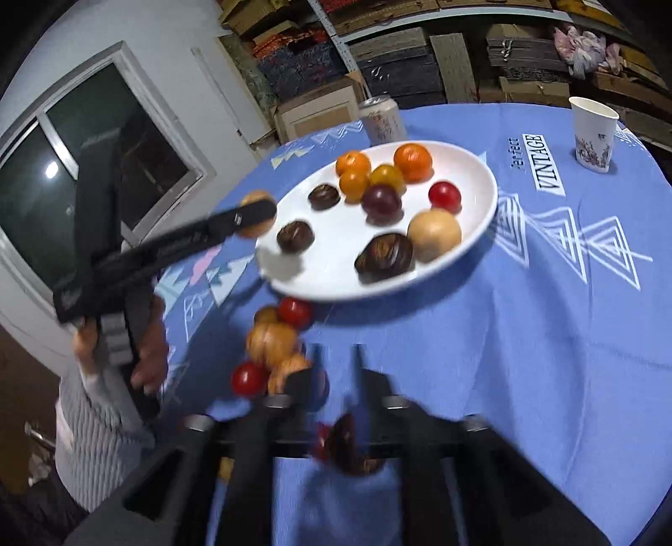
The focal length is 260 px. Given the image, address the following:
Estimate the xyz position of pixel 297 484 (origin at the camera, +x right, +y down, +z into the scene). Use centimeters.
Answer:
(-2.7, 13.5, 13.7)

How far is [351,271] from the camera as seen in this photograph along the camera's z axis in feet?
0.753

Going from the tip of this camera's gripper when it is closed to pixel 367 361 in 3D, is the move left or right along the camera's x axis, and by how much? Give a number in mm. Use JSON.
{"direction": "right", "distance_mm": 20}

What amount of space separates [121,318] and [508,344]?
0.259 metres

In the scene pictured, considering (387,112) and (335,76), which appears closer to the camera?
(387,112)

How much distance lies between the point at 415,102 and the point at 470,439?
145.1 cm

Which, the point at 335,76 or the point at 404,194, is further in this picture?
the point at 335,76

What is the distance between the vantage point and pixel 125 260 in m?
0.101

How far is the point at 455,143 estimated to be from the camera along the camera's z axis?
1.021ft

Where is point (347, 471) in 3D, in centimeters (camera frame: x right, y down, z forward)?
(0.5, 9.7, 11.1)

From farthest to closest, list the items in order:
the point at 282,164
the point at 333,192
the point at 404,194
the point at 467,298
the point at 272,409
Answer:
the point at 282,164 > the point at 333,192 > the point at 404,194 > the point at 467,298 > the point at 272,409

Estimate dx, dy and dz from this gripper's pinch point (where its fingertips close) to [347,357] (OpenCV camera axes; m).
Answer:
(0.006, 0.016, 0.059)

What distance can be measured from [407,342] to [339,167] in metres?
0.238

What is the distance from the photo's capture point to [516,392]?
0.117 meters

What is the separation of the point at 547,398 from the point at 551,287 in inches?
3.18

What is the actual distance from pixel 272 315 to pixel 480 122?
0.448 m

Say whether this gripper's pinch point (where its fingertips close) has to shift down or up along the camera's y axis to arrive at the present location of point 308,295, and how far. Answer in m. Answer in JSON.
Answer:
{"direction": "up", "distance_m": 0.030}

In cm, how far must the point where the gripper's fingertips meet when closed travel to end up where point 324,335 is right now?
8.1

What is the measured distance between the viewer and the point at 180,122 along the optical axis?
1.012 meters

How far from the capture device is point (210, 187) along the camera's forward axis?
127.7cm

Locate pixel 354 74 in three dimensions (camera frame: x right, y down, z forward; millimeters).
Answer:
(86, -1082, 983)

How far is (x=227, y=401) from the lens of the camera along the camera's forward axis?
0.678 feet

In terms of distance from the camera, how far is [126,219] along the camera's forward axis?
39.79 inches

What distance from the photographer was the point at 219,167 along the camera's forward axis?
50.70 inches

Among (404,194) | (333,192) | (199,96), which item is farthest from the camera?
(199,96)

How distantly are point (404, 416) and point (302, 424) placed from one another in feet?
0.109

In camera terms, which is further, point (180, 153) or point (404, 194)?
point (180, 153)
